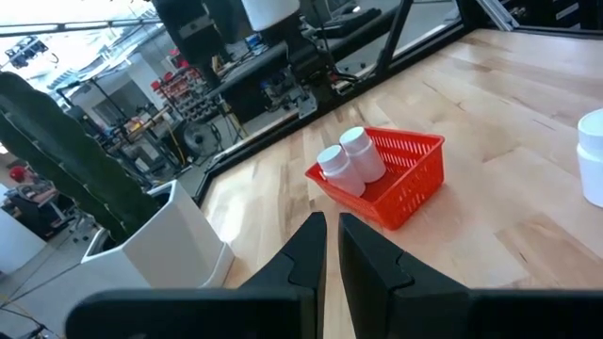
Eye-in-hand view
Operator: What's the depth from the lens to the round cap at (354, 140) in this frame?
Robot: 40 centimeters.
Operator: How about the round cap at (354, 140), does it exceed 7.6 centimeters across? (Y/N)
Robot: N.
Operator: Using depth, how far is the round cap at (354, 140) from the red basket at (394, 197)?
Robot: 10 centimeters.
